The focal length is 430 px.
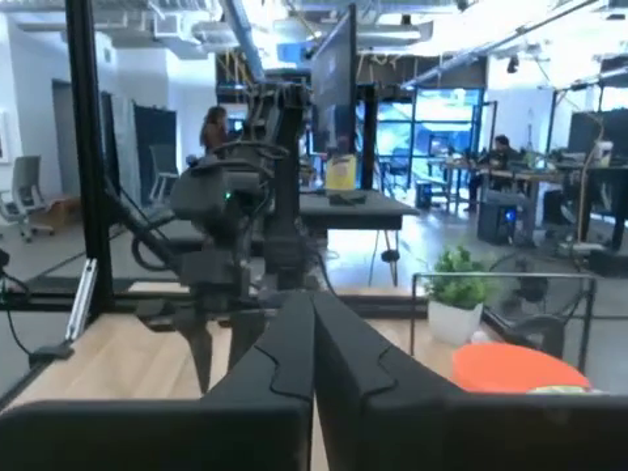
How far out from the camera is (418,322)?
31.14 inches

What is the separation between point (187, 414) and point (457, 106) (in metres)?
5.242

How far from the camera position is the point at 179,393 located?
0.539m

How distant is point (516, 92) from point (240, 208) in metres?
5.133

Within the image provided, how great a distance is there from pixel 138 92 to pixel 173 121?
511 mm

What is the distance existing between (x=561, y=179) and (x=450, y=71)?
5.878ft

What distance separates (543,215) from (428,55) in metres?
2.130

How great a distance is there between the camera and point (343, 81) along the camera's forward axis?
4.369 ft

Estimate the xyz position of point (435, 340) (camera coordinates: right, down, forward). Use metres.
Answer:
(0.196, 0.173, 0.717)

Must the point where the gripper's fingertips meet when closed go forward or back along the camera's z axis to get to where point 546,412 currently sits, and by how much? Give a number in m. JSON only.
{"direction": "back", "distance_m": 0.071}

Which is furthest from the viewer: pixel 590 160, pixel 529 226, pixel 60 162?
pixel 60 162

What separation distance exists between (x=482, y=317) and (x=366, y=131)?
0.870 meters

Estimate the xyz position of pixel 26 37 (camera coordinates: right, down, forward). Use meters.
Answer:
(-2.917, -2.021, 4.046)

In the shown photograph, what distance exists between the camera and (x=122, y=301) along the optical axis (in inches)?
30.87

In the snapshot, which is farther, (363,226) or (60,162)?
(60,162)

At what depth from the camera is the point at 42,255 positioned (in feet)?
10.502

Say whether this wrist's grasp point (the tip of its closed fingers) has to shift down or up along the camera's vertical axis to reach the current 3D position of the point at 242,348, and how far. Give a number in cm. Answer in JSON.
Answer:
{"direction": "down", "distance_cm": 9.8}

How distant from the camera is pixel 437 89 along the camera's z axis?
480.7cm

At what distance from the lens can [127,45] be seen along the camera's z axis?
14.589ft

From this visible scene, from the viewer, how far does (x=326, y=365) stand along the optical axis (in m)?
0.085

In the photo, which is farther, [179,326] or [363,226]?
[363,226]

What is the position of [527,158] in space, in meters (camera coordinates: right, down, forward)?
(2.061, -0.742, 4.350)

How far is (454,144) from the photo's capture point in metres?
4.911

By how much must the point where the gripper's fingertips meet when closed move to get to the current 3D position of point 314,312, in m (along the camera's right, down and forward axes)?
(0.001, -0.003, -0.017)

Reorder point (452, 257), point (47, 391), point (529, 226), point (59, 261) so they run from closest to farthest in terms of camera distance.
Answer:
point (47, 391) < point (452, 257) < point (59, 261) < point (529, 226)

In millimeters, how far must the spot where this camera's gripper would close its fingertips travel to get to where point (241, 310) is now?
349

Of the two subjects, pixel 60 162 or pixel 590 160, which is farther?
pixel 60 162
